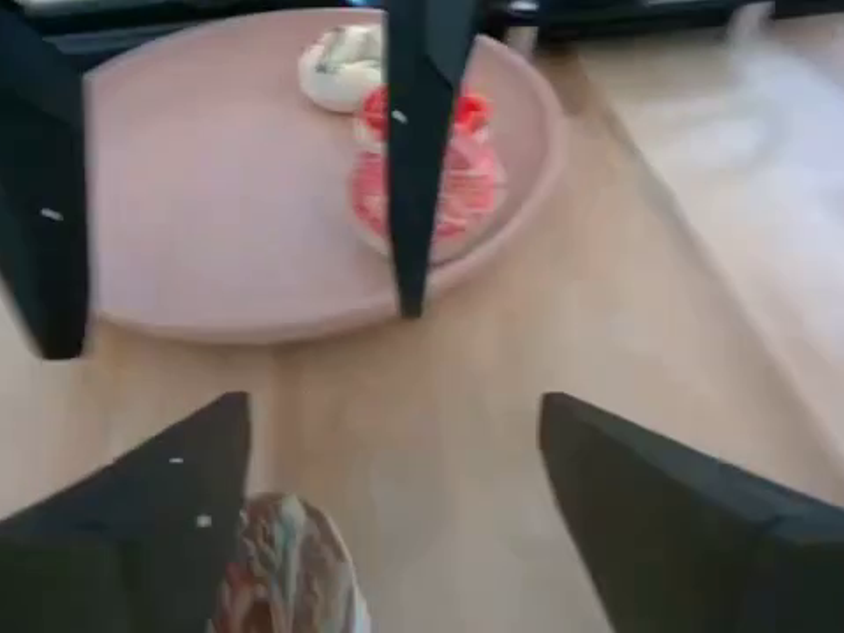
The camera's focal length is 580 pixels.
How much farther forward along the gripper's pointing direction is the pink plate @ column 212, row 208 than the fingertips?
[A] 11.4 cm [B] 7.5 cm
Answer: A
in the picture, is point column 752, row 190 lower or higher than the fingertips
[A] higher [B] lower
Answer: A
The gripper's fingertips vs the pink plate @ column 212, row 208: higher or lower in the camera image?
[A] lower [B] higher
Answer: A
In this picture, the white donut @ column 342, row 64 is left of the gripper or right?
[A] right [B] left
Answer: B
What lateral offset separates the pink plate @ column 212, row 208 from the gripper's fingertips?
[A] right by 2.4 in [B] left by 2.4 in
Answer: B
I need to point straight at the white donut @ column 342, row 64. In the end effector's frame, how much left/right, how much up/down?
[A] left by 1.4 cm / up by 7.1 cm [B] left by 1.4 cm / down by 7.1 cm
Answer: A
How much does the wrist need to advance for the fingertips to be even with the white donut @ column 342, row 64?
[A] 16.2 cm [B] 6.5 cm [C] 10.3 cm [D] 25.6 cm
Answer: A
